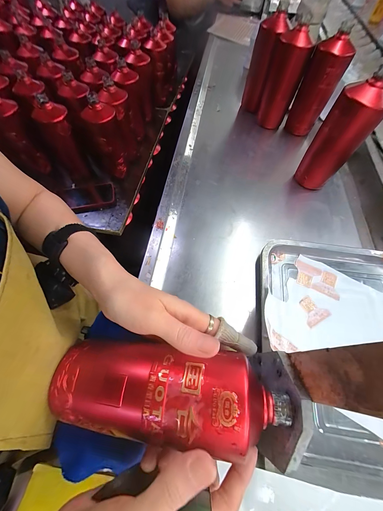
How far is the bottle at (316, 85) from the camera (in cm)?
53.9
